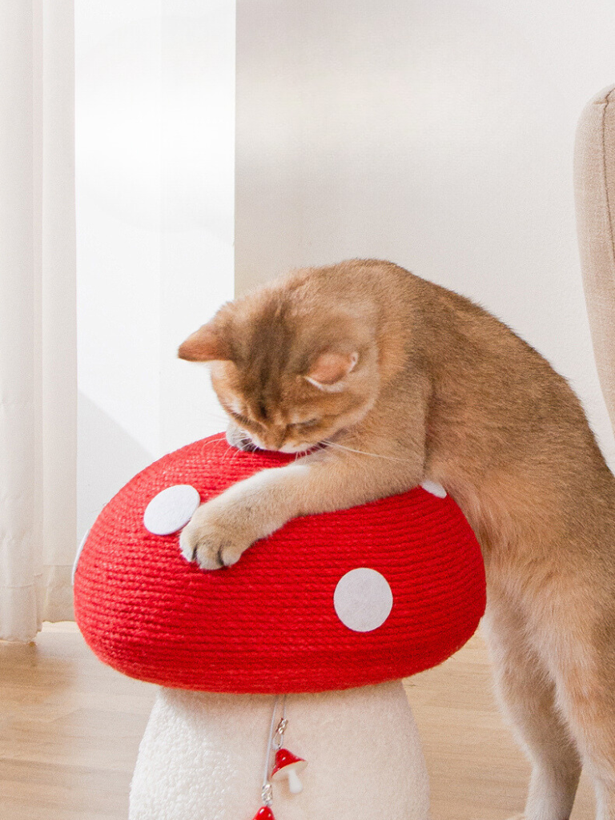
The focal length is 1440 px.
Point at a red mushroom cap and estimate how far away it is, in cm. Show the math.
Pixel: (278, 588)
Edge pixels: (74, 585), (484, 592)
Size in pixels = √((484 − 74)² + (592 − 585)²) = 410 px
Actual size ≈ 30.0 cm
Distance = focal length × actual size ÷ size in pixels = 1440 × 30.0 ÷ 410 = 105.4 cm
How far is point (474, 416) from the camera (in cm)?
121.9
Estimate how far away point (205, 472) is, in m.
1.144
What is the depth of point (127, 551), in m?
1.079
